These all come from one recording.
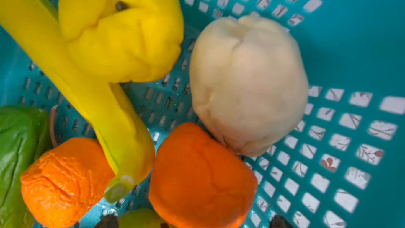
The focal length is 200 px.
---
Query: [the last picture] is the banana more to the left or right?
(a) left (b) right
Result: a
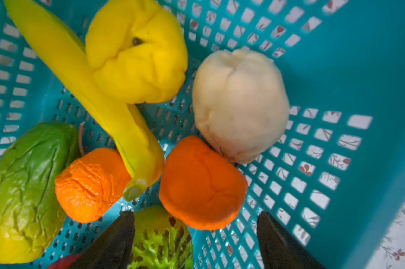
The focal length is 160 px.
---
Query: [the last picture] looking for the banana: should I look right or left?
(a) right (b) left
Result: b
